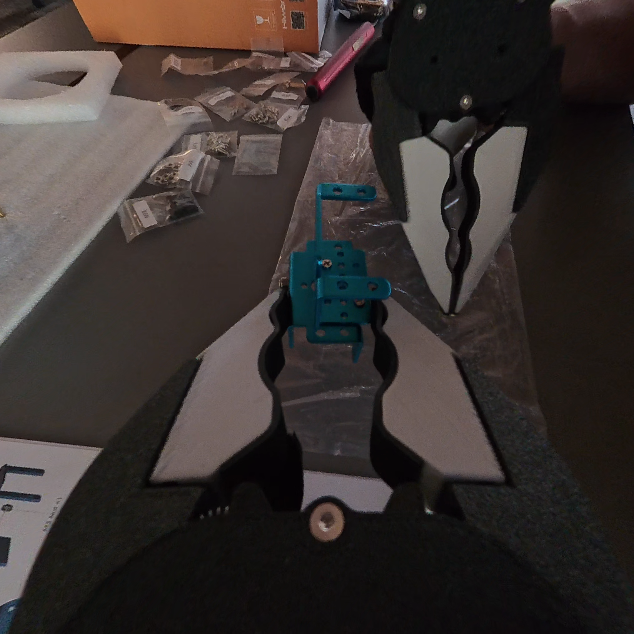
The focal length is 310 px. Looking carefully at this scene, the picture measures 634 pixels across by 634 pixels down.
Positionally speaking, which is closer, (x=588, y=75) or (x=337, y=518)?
(x=337, y=518)

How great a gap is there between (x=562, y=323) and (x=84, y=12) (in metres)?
0.599

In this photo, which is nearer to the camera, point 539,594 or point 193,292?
point 539,594

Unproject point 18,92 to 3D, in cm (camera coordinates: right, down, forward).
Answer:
(-31.1, -23.5, 34.5)

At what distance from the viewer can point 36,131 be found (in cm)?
31.0

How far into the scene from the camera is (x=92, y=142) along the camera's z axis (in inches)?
11.88

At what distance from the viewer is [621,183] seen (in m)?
0.267

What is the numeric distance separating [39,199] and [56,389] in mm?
173

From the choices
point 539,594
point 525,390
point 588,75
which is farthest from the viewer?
point 588,75

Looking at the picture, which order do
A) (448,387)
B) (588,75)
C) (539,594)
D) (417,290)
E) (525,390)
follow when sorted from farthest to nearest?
(588,75) > (417,290) > (525,390) > (448,387) > (539,594)

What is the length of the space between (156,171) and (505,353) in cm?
31.3

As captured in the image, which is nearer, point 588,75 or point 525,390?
point 525,390

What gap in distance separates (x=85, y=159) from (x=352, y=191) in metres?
0.284

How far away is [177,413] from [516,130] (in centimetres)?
19.2

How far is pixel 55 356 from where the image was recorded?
202 millimetres

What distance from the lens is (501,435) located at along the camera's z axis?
0.068 metres

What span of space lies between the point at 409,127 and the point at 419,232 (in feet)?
0.173

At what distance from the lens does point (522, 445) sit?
65mm

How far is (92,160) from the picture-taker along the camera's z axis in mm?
290

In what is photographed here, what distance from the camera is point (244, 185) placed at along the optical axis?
276 millimetres

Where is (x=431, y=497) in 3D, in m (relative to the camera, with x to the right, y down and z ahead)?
(0.024, 0.038, 0.064)

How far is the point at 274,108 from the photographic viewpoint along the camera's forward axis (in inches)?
12.99

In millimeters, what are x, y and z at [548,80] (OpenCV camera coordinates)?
(110, -111, 143)
